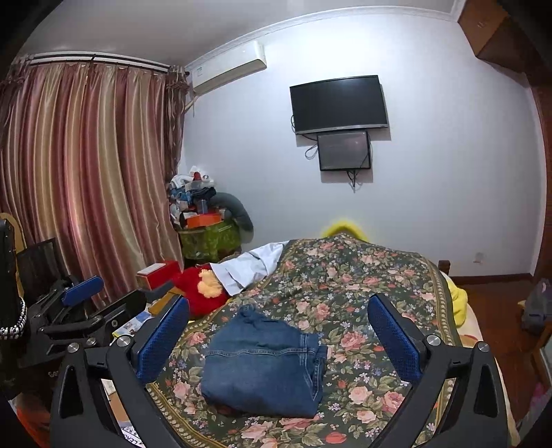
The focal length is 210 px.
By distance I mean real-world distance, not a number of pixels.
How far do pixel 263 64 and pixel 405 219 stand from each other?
1.856m

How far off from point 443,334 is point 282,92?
77.06 inches

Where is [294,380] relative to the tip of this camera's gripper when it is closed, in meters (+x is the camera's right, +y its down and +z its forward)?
(0.028, 0.222, 0.173)

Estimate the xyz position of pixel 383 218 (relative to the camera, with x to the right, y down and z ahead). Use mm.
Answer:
(848, -113, 1547)

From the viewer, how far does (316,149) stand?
1622mm

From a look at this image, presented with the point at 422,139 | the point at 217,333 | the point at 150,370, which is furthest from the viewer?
the point at 422,139

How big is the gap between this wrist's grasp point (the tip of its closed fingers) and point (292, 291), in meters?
0.626

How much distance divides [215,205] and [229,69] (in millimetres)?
1351

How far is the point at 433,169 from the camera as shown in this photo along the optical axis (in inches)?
49.43

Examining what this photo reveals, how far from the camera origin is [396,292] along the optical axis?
576 mm

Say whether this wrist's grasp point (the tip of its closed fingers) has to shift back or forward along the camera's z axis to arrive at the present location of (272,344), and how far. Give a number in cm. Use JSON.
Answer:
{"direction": "forward", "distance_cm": 27.8}

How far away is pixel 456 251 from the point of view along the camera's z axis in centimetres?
131.3

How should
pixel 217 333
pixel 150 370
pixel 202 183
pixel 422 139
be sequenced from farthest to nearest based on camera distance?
pixel 202 183, pixel 422 139, pixel 217 333, pixel 150 370

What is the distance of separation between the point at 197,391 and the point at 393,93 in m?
2.005

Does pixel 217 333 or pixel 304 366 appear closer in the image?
pixel 304 366

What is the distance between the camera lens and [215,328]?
0.535m

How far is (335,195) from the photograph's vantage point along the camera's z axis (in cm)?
167.0

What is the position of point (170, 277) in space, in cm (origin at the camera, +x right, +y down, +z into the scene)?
(-68.6, 29.1, 121.0)

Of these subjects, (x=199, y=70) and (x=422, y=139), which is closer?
(x=422, y=139)

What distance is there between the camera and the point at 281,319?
624 mm

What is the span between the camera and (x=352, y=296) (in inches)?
23.77

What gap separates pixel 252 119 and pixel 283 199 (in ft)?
2.674

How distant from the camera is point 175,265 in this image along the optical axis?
126.8cm

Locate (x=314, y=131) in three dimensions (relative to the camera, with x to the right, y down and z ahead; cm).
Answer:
(28.9, -79.9, 152.5)

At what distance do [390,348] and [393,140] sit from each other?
1687 millimetres

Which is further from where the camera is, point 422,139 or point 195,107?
point 195,107

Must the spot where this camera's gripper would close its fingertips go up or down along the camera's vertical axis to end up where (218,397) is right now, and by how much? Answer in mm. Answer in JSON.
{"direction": "down", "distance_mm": 277}
